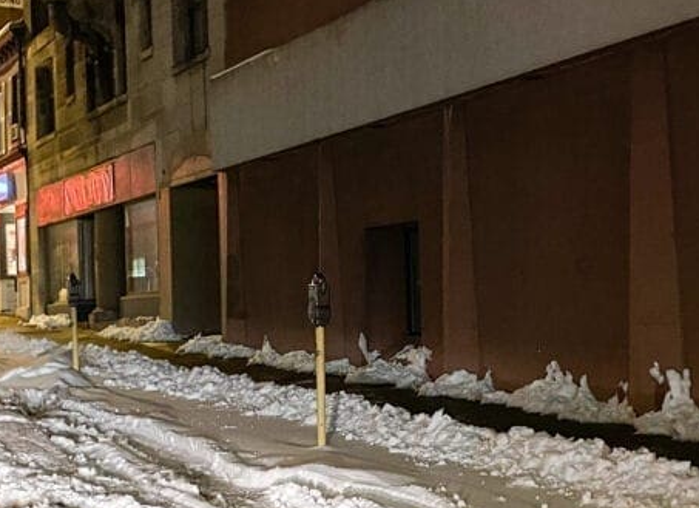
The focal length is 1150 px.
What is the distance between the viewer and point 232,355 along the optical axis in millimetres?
17483

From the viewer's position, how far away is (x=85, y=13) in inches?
979

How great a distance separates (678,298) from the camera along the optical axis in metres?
9.66

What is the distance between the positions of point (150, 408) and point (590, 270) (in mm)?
4729

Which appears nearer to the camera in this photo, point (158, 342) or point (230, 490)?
point (230, 490)

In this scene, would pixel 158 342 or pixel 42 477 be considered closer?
pixel 42 477

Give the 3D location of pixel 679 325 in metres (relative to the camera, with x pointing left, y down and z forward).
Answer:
(-2.85, 0.61, 9.65)

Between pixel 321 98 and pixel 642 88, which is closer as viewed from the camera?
pixel 642 88

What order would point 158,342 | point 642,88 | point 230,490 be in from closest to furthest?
point 230,490 → point 642,88 → point 158,342

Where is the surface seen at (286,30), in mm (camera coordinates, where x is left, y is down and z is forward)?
(907, -3301, 17236)

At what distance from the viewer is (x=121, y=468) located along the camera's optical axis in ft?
29.3

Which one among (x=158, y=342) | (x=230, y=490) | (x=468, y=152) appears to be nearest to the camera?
(x=230, y=490)

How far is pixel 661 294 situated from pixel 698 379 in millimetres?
823

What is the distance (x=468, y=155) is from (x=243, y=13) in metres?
7.20

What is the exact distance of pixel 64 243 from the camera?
28.4m

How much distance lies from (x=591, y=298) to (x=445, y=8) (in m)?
4.01

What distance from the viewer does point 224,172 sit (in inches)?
749

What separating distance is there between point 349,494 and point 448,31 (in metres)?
6.68

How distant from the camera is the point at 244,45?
18.7 meters

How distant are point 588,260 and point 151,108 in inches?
527

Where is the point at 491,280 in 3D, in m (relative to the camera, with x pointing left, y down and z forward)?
(-1.55, 0.29, 12.41)

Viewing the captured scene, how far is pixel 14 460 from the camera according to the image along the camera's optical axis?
30.1ft

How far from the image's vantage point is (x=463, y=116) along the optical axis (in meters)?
12.9
